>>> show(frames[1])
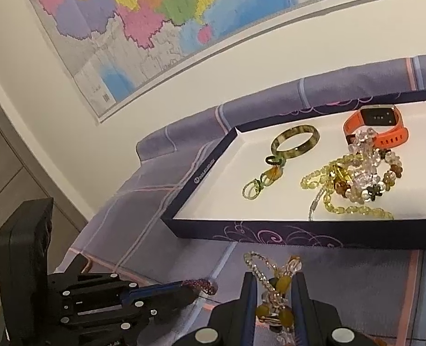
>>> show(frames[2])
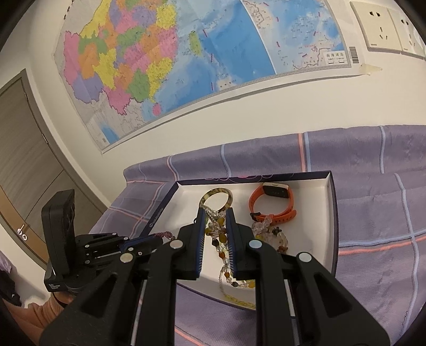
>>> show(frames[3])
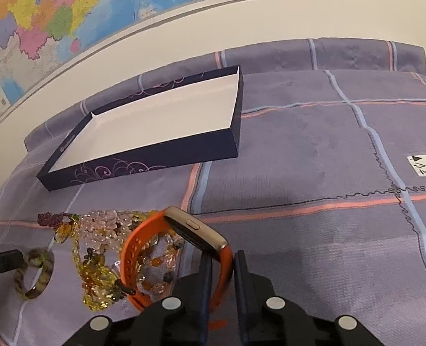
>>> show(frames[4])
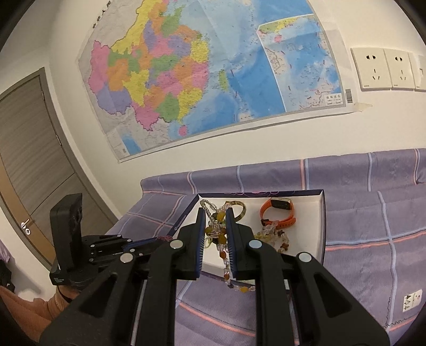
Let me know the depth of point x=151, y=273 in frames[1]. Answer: 301 mm
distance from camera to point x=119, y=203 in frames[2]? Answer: 468 mm
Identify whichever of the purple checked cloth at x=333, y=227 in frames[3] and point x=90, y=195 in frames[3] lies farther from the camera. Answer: point x=90, y=195 in frames[3]
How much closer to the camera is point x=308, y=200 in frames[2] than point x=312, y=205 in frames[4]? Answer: 65 mm
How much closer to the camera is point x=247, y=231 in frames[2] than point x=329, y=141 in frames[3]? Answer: 105 mm
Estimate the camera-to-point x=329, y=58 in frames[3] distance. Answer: 353 mm
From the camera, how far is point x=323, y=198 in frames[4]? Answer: 240 mm
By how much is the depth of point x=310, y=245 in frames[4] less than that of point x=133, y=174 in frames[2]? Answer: 372 mm
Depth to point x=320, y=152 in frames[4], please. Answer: 312 mm
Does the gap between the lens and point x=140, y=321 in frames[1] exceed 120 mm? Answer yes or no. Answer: yes
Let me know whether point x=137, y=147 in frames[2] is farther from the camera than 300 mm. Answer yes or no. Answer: yes
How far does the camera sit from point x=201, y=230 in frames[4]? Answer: 92 mm
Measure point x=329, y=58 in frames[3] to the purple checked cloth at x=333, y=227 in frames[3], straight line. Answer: 355 mm
